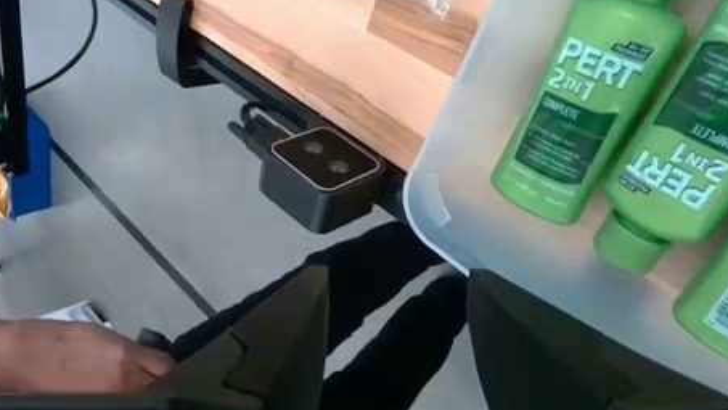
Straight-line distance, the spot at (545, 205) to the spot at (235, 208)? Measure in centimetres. 152.8 cm
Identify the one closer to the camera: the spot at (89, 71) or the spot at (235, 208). The spot at (235, 208)
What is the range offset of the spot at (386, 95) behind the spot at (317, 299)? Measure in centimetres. 17.6 cm
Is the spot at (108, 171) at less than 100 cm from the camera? No
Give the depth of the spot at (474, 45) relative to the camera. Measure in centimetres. 15.8 cm
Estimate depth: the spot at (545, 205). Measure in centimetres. 19.9 cm
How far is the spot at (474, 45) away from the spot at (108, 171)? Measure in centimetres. 226.4 cm
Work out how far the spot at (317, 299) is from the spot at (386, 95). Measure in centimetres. 19.1 cm
